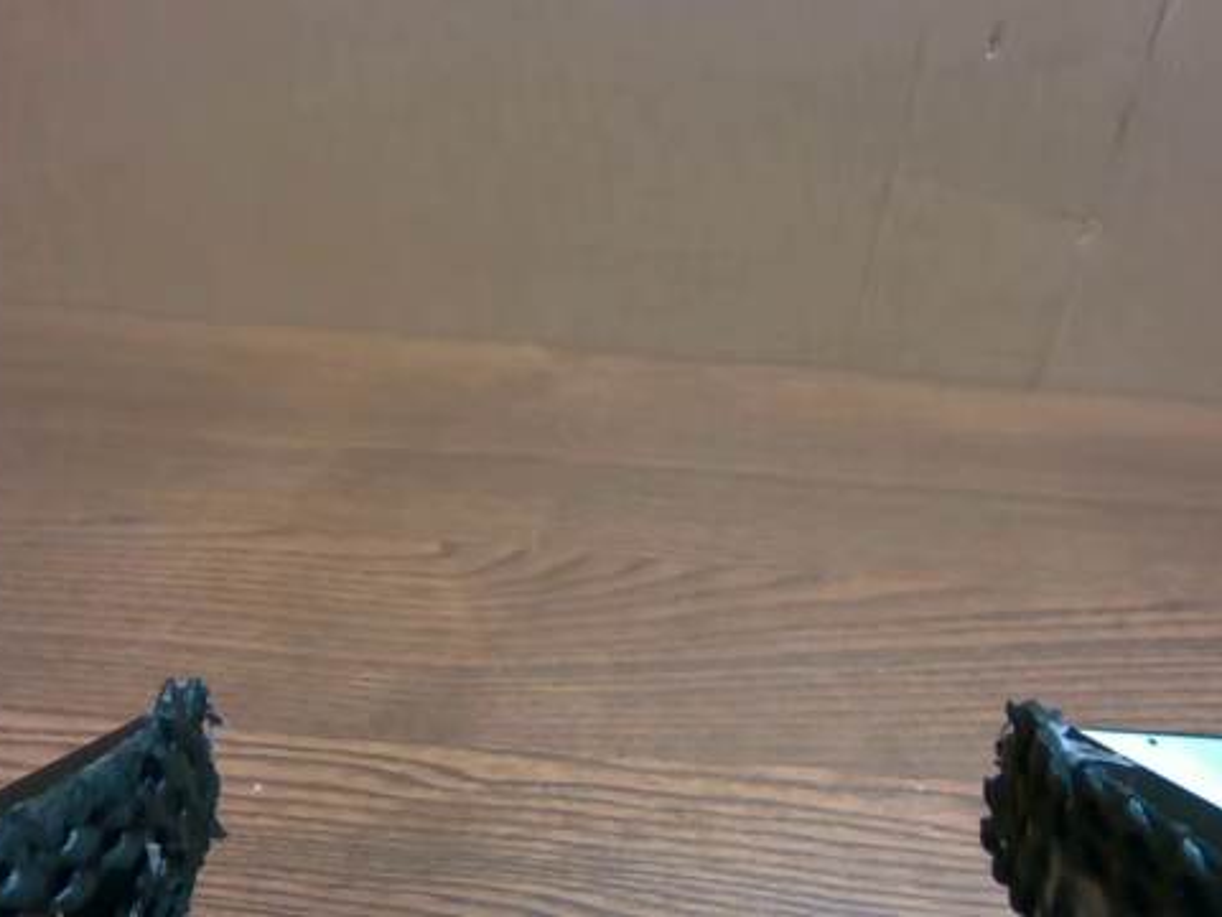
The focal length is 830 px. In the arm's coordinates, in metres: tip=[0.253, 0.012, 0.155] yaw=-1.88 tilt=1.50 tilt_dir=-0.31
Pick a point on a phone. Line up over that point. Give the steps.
Phone: at (1205, 762)
Where the gripper would land: below the image
Error right in the image ≈ 0.235 m
Error up in the image ≈ 0.143 m
Image right, in the arm's axes = (cos(yaw), sin(yaw)) = (cos(-1.88), sin(-1.88)) = (-0.304, -0.953)
Image up, in the arm's axes = (-sin(yaw), cos(yaw)) = (0.953, -0.304)
Move = error right × image right + error up × image up = 0.235 × (-0.304, -0.953) + 0.143 × (0.953, -0.304) = (0.065, -0.267) m
Target = tip + move = (0.253, 0.012) + (0.065, -0.267) = (0.318, -0.255) m
Length of the move = √(0.065² + (-0.267)²) = 0.275 m
Lined up before moving (within 0.02 m)? 0.275 ≥ 0.02, so no
